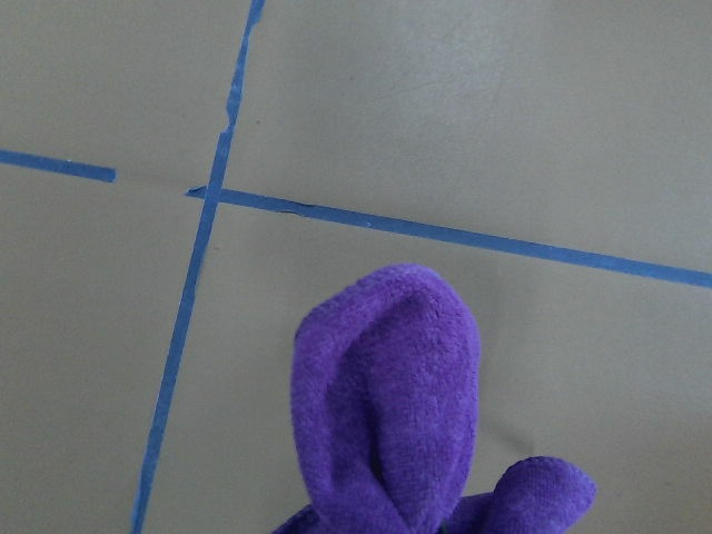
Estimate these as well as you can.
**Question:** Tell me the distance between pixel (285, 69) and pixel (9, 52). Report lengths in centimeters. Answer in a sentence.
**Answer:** They're about 20.8 centimetres apart.

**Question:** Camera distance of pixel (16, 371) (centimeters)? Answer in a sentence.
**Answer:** I'd estimate 35.5 centimetres.

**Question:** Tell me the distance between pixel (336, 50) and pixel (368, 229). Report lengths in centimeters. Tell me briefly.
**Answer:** Best guess: 13.6 centimetres.

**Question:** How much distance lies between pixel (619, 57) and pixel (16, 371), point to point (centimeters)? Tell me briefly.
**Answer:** Approximately 48.3 centimetres.

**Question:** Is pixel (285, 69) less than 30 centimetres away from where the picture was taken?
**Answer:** No

